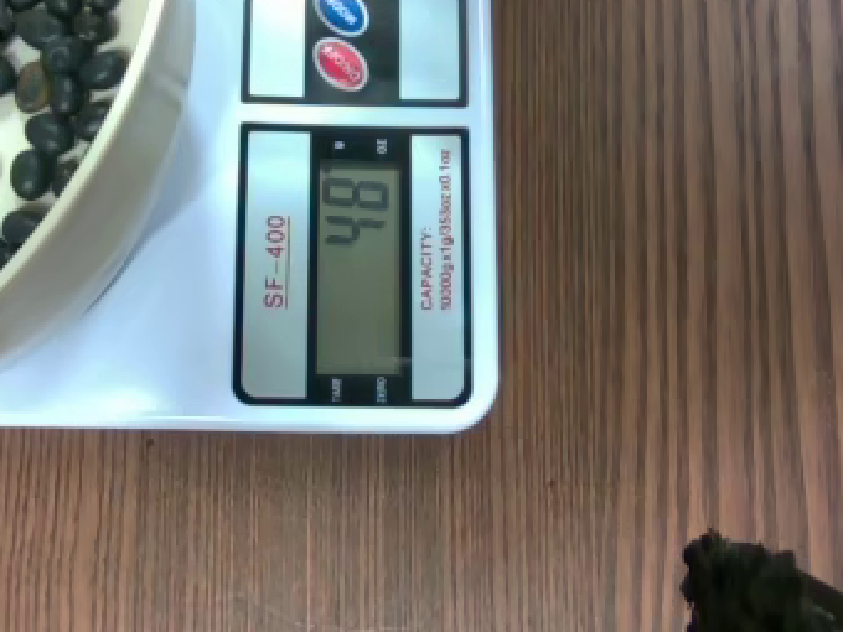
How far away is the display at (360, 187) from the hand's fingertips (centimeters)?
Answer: 11.7 cm.
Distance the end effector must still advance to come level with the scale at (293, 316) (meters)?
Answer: 0.098 m.
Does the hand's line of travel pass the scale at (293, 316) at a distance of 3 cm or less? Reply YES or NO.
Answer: YES.
